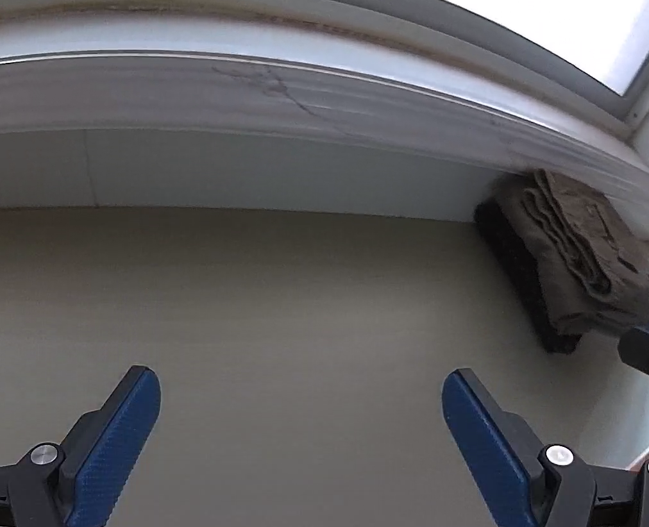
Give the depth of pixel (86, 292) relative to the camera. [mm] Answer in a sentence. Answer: It's 315 millimeters away.
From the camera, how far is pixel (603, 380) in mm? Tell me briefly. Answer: Roughly 434 millimeters.
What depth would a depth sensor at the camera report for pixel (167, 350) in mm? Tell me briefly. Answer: Roughly 307 millimeters.
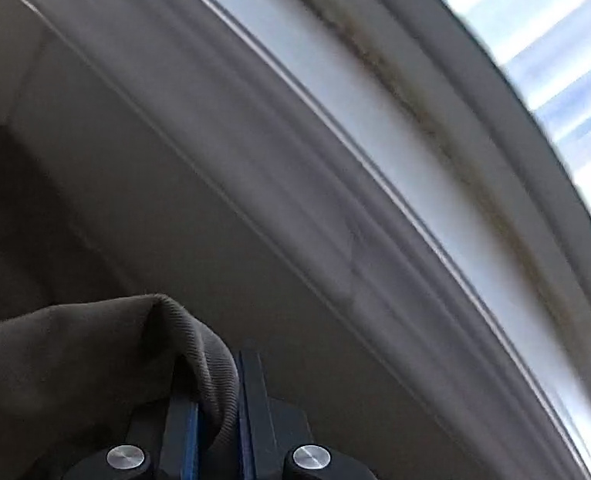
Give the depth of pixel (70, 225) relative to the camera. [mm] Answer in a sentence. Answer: It's 284 millimeters away.
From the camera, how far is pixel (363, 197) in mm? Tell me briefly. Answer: Roughly 227 millimeters.
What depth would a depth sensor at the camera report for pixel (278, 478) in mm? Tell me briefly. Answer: Roughly 68 millimeters.
